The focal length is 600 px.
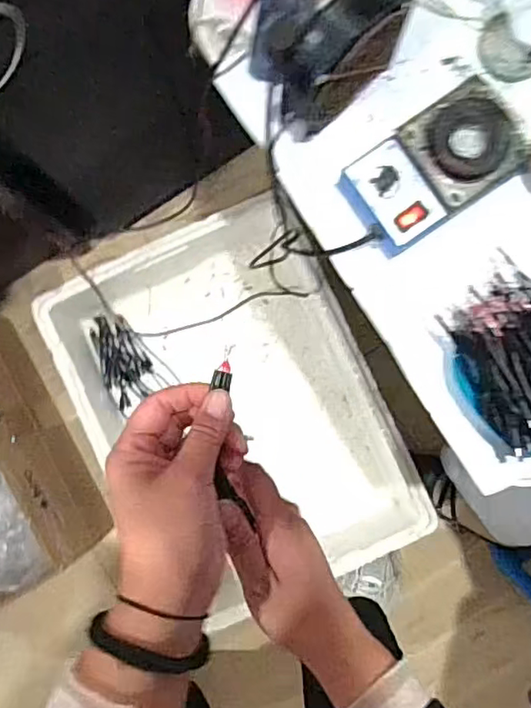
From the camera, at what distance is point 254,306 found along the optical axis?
106.4 centimetres

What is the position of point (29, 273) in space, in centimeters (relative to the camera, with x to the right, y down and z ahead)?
(-42.9, -14.5, 108.4)

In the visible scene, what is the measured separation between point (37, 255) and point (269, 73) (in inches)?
26.55

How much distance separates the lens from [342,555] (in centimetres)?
91.0

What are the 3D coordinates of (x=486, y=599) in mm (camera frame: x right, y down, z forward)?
(375, 416, 1017)

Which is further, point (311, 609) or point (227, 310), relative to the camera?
point (227, 310)

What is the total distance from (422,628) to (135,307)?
747 millimetres

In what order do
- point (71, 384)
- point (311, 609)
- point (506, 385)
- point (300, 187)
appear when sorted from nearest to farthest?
point (311, 609) → point (506, 385) → point (300, 187) → point (71, 384)

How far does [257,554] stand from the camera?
1.209 ft

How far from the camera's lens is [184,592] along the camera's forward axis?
0.992ft

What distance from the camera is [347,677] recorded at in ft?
1.15

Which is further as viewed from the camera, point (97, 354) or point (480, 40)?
point (97, 354)

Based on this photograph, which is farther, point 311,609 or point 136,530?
point 311,609

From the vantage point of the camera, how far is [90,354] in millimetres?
1057

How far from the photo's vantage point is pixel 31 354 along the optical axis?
3.539 ft

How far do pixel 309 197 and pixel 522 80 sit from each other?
0.23m

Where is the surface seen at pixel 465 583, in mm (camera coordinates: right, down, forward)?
(346, 396, 1036)

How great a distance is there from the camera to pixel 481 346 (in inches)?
20.87

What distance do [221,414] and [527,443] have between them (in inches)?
12.25

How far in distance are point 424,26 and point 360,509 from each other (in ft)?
2.44

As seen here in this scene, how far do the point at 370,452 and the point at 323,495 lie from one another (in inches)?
4.42

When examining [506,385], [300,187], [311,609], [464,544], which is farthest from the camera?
[464,544]

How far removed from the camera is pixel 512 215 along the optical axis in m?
0.59
